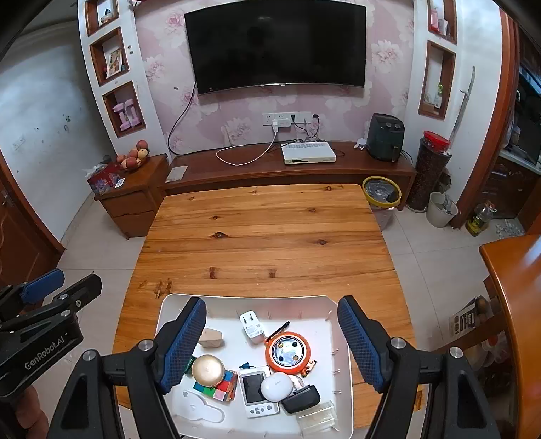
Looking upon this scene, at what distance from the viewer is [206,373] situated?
256 millimetres

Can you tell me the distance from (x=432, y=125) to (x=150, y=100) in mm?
2025

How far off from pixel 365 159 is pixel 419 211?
2.129ft

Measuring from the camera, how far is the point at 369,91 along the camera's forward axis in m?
1.225

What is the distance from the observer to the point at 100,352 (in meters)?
0.842

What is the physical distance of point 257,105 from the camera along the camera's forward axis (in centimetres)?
134.1

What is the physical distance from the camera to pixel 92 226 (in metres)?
1.676

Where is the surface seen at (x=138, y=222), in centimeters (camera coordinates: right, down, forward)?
(-95.2, 0.1, 137.5)

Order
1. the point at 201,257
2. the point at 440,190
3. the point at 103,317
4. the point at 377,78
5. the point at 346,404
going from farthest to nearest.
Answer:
the point at 440,190 > the point at 377,78 > the point at 103,317 > the point at 201,257 > the point at 346,404

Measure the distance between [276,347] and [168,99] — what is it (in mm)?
1577

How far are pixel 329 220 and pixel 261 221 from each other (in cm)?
18.1

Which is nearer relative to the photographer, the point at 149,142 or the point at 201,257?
the point at 201,257

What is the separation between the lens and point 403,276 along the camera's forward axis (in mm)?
1099

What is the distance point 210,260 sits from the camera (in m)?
0.498

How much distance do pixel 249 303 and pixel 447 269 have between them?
1.441m

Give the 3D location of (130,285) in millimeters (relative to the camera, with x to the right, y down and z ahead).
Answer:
(-357, 158, 454)

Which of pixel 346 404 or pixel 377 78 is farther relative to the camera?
pixel 377 78

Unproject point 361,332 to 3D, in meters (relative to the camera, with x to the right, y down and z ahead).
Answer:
(0.041, 0.049, 0.082)

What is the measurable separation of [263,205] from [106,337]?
1.286m

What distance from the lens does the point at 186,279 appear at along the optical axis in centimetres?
46.3

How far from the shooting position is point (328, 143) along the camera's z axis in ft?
4.939

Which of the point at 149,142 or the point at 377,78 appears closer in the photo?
the point at 377,78

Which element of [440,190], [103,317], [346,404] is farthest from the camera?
[440,190]
